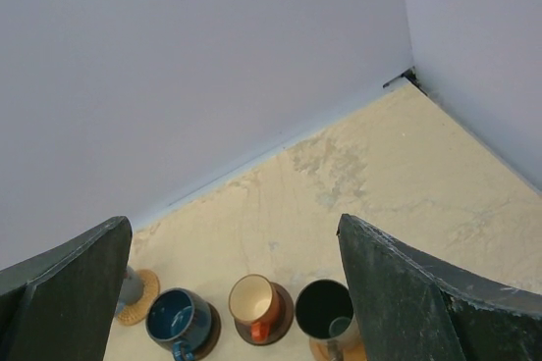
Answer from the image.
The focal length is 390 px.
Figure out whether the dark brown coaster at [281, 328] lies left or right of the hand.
My answer: right.

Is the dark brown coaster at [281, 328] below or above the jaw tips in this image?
The dark brown coaster at [281, 328] appears below the jaw tips in the image.

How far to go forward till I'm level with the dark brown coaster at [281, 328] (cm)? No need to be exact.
That'd be 9 centimeters.

